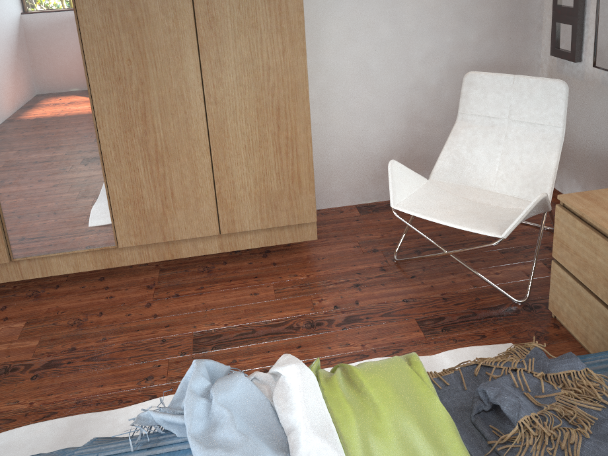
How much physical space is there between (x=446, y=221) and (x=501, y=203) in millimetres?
391

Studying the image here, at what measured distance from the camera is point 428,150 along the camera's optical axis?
326cm

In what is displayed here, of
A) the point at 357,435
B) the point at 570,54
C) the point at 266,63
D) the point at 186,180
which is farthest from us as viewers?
the point at 570,54

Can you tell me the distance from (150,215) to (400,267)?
1141 mm

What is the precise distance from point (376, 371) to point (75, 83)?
1594 mm

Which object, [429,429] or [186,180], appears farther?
[186,180]

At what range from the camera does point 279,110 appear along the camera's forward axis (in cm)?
241

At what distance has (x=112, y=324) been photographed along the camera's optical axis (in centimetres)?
248

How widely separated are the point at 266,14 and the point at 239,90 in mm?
332

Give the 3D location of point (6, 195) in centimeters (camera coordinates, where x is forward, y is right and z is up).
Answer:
(241, -122, 13)

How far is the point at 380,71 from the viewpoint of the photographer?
9.86 feet

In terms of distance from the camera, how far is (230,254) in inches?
115

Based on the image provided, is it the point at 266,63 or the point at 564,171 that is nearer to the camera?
the point at 266,63

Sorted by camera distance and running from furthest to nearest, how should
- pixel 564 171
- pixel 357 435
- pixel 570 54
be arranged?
pixel 564 171 > pixel 570 54 > pixel 357 435

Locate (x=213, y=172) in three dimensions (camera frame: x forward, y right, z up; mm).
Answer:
(2495, -393, 241)

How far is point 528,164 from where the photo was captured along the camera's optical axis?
259cm

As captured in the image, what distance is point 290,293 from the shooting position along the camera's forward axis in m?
2.58

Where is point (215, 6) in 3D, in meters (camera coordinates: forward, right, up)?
(2.18, -0.35, 0.87)

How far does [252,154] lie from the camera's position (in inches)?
97.6

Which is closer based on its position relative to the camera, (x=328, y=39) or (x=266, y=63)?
(x=266, y=63)

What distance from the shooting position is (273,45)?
7.49 feet

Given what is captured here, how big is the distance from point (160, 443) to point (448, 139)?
1923 millimetres

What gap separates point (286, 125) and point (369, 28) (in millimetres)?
861
